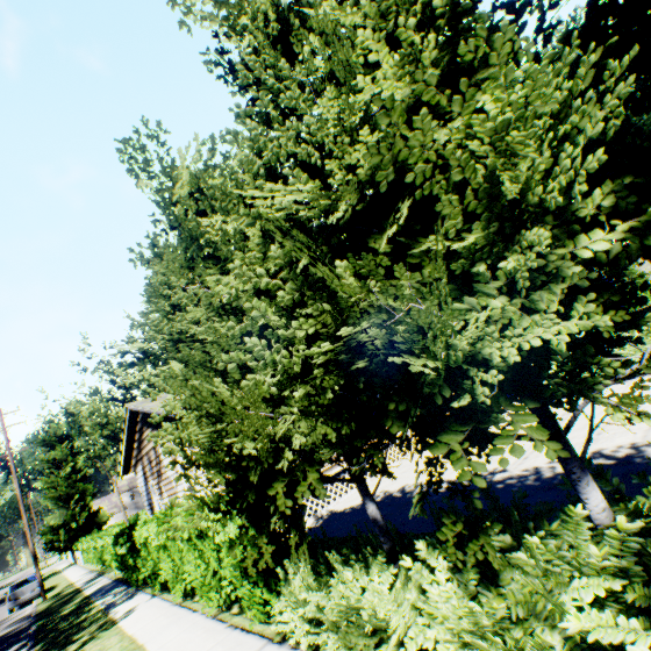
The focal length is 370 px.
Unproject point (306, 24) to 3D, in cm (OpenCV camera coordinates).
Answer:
(-18, -271, 348)

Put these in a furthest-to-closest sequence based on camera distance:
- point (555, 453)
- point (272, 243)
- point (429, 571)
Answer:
point (429, 571) → point (272, 243) → point (555, 453)

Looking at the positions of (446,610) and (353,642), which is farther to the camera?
(353,642)

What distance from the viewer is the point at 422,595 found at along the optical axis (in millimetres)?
3542

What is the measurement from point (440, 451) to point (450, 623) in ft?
6.06

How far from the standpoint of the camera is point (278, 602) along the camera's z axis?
5.73m

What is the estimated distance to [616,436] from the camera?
8.10 meters

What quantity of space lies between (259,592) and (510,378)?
6095 mm

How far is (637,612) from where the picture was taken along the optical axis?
261cm

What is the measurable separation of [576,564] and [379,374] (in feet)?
6.45

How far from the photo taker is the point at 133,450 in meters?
17.8

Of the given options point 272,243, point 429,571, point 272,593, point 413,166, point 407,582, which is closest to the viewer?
point 413,166

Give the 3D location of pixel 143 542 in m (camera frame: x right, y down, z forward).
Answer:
(-6.08, 7.25, 11.89)

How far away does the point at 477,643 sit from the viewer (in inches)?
107

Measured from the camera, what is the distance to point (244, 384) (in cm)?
277

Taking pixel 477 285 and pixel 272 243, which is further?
pixel 272 243

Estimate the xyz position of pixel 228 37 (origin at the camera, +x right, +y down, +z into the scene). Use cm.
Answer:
(-101, -295, 392)

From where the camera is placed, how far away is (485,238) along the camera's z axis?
230cm

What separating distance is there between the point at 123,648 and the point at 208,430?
7.70 m

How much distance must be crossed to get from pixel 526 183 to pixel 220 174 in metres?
3.20

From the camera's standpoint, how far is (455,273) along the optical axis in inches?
93.7

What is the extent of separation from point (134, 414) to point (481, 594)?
16.0m

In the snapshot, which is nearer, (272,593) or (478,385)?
(478,385)
